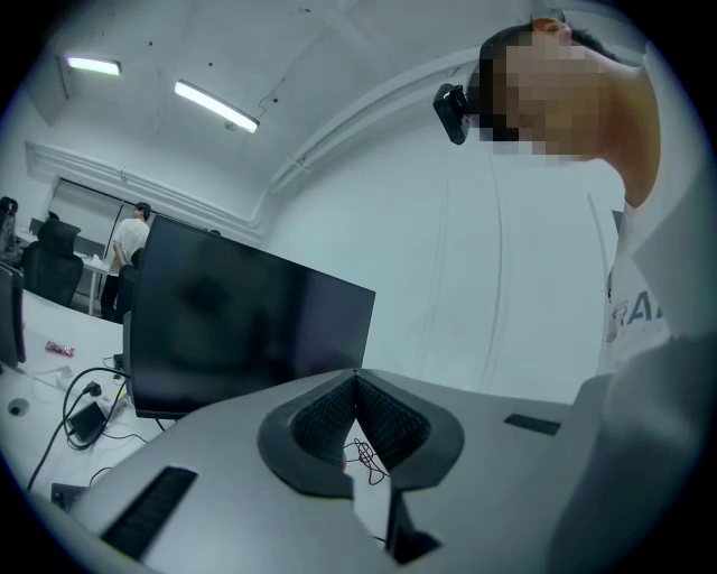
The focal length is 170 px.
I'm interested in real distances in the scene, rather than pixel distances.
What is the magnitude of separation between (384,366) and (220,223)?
3317 millimetres

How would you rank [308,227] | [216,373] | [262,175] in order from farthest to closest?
[262,175]
[308,227]
[216,373]

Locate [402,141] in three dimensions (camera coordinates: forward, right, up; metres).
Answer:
(1.249, 0.428, 1.346)

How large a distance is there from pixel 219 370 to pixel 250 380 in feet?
0.239

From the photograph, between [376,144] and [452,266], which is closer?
[452,266]

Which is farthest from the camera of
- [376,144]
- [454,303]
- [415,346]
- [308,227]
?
[308,227]

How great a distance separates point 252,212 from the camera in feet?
8.847

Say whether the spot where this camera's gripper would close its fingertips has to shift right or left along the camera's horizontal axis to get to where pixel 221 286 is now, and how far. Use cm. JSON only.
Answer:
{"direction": "left", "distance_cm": 25.4}

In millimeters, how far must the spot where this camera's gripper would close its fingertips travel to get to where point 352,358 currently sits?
471

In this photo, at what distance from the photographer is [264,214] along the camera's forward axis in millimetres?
2872

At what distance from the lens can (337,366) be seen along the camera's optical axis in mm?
497

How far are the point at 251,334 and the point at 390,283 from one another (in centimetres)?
85.2

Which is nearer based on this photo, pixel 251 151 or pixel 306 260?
pixel 306 260

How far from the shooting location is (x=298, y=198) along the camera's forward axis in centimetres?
249.4

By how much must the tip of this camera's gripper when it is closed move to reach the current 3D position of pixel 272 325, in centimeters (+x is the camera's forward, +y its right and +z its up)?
(23.0, -18.9, -3.0)

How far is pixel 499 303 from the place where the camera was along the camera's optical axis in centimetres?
60.9

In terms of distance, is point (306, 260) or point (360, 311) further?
point (306, 260)

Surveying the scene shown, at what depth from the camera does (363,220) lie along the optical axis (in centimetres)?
134.0

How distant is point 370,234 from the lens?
4.105ft

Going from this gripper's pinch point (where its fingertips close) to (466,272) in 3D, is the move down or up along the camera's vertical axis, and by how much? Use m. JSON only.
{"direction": "up", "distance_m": 0.123}

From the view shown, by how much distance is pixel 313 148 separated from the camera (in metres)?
1.787

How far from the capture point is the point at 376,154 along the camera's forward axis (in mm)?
1455

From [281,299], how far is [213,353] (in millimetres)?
176

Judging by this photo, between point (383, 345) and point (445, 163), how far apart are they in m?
1.276

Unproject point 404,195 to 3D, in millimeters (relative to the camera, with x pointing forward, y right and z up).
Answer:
(1101, 348, 658)

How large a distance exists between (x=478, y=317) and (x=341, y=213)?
1451mm

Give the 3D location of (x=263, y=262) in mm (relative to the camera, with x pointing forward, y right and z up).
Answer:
(316, -187, 50)
